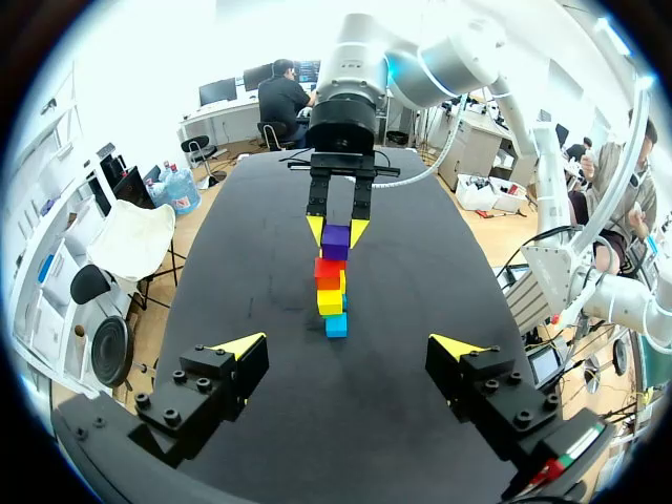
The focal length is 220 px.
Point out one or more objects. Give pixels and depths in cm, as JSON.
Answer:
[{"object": "purple cube", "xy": [334, 239], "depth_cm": 24.9}]

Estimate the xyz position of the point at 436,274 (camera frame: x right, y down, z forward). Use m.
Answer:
(0.178, 0.035, 0.412)

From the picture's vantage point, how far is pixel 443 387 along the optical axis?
75 millimetres

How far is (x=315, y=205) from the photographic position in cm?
25.7

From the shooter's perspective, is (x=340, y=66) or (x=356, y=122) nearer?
(x=356, y=122)

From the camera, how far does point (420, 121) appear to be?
2400 mm

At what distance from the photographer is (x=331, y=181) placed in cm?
60.9

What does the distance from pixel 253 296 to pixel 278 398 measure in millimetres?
184

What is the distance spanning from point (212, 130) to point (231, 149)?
1.827 feet

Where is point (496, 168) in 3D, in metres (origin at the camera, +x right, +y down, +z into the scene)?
(1.658, -0.979, 1.893)

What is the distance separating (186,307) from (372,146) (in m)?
0.419

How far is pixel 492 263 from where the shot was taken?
143.6 centimetres

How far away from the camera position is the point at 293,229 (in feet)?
1.569

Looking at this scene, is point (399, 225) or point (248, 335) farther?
point (399, 225)

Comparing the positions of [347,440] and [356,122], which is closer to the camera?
[356,122]

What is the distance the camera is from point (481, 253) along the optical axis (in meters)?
0.451

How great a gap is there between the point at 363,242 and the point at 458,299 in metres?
0.224

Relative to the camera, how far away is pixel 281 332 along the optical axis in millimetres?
329
